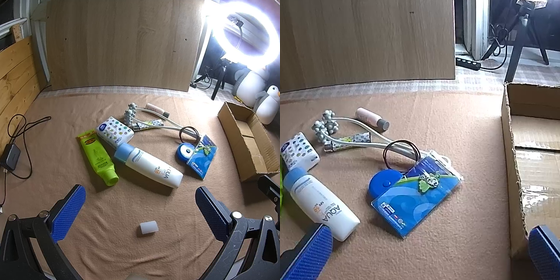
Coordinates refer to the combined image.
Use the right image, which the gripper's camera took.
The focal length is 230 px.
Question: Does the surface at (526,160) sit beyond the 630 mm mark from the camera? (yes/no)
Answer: no

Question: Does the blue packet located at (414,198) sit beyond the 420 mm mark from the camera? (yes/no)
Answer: no

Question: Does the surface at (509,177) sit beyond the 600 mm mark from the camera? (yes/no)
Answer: no

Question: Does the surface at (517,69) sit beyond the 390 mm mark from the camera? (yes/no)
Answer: yes

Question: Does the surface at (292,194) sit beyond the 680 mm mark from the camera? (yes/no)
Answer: no

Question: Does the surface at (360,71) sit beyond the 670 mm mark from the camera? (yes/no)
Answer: no

